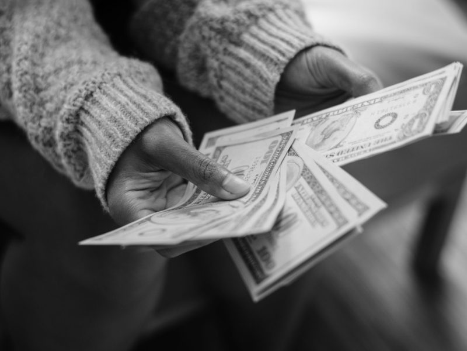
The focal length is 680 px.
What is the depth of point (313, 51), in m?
0.468
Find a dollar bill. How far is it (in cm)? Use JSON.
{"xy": [206, 205], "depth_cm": 41.4}
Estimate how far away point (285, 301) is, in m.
0.610
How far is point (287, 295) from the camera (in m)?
0.607
